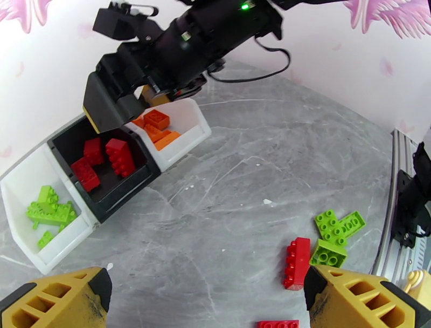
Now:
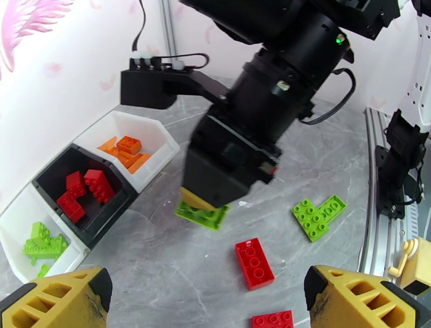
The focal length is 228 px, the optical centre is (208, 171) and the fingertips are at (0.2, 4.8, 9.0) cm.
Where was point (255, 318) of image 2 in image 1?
[263, 322]
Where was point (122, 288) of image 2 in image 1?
[128, 270]
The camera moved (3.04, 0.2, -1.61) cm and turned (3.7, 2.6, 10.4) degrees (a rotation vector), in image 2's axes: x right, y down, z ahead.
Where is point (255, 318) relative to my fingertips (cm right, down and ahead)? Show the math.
Match in image 1: (263, 322)
Lens distortion: too large to triangulate
Depth ≈ 21.5 cm
Right of the camera ≈ 5.4 cm
Down from the camera ≈ 16.9 cm
From the fingertips = (right, down, depth) - fingertips = (5.4, 16.9, 21.5) - (0.2, 4.8, 9.0) = (5.2, 12.1, 12.5) cm
Between the fingers? no
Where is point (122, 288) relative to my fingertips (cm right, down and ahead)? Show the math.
Match in image 1: (128, 270)
Lens distortion: too large to triangulate
Depth ≈ 26.7 cm
Right of the camera ≈ -12.2 cm
Down from the camera ≈ 16.5 cm
From the fingertips = (right, down, depth) - fingertips = (-12.2, 16.5, 26.7) - (0.2, 4.8, 9.0) = (-12.4, 11.7, 17.7) cm
Between the fingers? no
